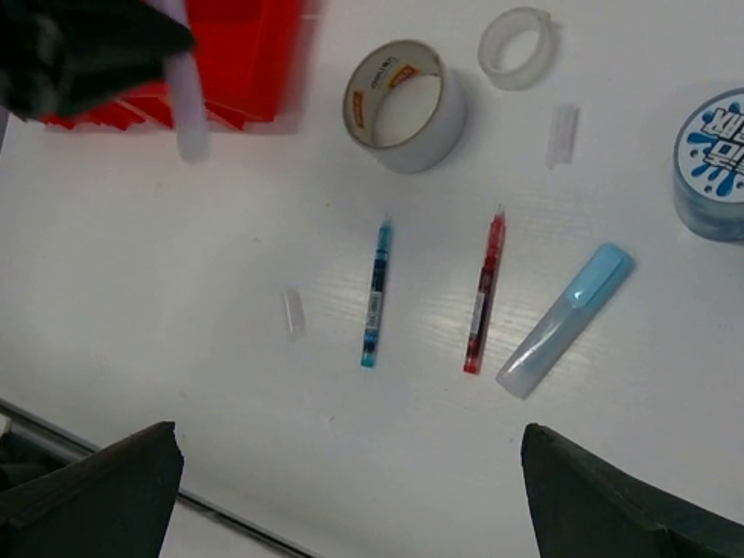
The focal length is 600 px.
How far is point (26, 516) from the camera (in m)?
0.086
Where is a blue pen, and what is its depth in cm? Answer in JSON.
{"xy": [378, 289], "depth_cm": 47.1}
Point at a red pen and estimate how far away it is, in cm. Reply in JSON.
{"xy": [496, 239], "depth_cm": 43.0}
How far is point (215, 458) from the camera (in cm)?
54.0
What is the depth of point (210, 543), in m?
0.526
